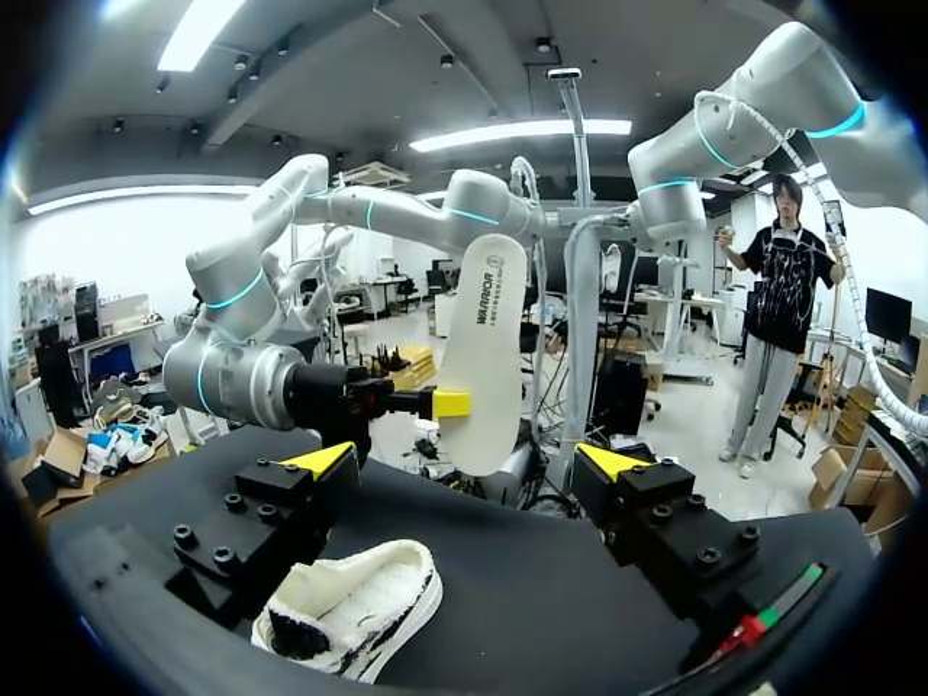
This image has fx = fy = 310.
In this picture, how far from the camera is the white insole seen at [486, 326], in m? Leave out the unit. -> 0.300
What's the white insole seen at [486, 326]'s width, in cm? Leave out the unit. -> 7.4
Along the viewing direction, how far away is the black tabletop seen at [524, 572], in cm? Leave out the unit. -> 24.9
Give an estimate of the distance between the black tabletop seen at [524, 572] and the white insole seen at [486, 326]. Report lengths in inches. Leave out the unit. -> 10.4
